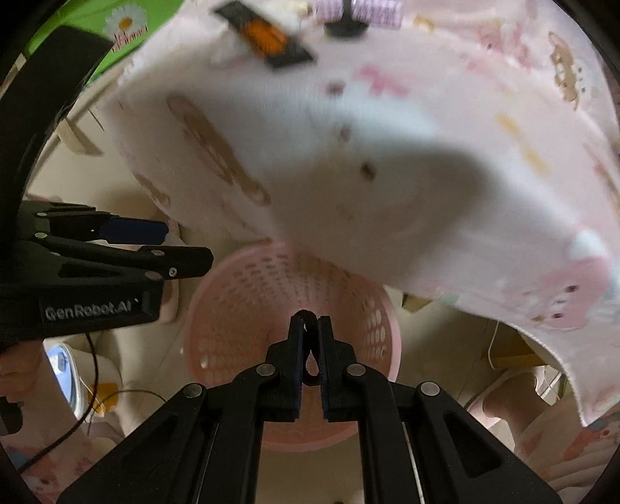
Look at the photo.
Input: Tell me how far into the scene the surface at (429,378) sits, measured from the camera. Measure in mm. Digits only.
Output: 380
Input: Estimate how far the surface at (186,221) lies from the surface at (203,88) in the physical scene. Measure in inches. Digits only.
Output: 12.9
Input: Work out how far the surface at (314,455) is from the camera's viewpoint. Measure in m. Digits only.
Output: 0.352
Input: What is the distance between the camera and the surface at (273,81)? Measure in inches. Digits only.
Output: 2.8
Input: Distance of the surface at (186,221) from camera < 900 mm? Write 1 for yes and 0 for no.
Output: 1
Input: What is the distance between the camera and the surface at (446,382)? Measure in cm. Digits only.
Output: 37.1
